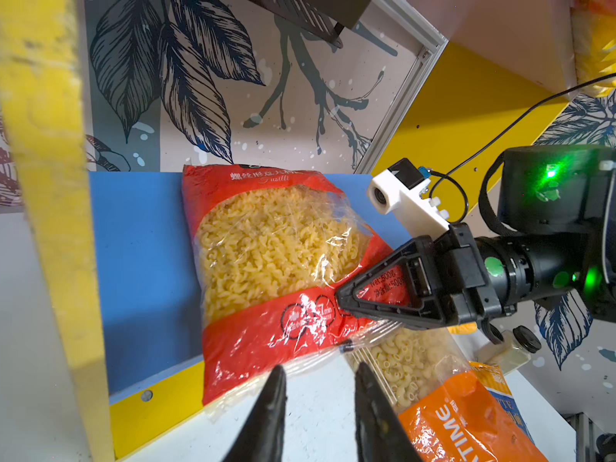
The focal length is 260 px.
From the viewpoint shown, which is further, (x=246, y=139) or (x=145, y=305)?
(x=246, y=139)

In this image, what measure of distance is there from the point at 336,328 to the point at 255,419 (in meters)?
0.138

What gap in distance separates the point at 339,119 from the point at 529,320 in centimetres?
62.1

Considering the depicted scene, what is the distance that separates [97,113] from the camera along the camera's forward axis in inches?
14.67

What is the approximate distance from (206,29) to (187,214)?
12.00 inches

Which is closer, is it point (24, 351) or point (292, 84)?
point (24, 351)

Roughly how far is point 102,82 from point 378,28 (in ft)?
1.643

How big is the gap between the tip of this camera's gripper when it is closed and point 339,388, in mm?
308

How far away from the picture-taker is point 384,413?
0.227ft

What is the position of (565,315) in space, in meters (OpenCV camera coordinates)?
(0.538, 0.164, 0.520)

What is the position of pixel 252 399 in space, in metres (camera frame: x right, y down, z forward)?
(-0.064, 0.183, 0.309)

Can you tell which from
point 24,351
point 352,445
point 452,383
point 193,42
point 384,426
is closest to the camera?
point 384,426

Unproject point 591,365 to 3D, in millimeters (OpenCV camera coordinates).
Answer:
(574, 254, 505)

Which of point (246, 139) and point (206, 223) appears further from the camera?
point (246, 139)

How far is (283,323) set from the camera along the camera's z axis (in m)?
0.179

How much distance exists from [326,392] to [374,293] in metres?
0.205

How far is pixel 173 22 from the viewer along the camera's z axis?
0.355m

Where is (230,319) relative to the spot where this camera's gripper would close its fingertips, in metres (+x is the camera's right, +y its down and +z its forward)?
(-0.052, 0.004, 0.074)

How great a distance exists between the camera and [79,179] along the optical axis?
6.7 cm

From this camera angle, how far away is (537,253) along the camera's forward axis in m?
0.204

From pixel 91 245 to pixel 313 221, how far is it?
0.552 feet

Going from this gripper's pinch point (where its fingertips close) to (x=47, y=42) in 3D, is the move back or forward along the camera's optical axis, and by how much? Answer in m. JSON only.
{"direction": "back", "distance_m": 0.046}

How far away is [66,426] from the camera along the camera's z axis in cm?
24.0

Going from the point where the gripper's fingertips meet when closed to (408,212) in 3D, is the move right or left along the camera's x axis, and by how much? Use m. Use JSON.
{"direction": "right", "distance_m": 0.093}

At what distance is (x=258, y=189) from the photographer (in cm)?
23.9

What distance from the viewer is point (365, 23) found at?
508 mm

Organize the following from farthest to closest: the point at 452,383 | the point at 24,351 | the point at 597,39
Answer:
the point at 452,383 → the point at 24,351 → the point at 597,39
